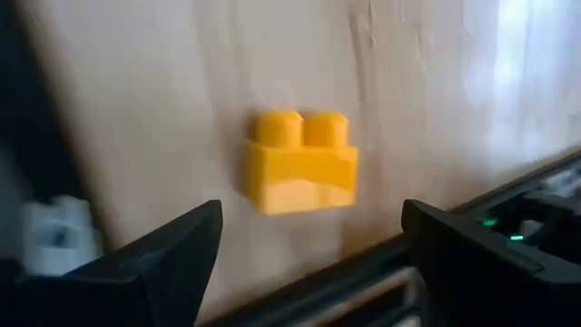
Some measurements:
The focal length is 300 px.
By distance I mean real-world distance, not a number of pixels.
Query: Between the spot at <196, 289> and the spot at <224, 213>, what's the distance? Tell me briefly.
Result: Roughly 11.4 centimeters in a straight line.
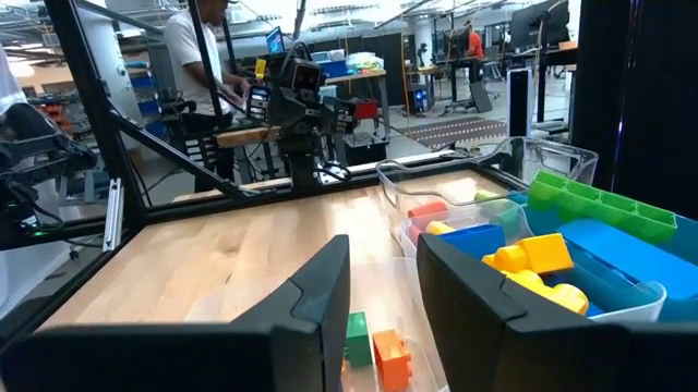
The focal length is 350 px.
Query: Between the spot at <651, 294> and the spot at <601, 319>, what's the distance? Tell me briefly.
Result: Roughly 6.2 centimeters in a straight line.
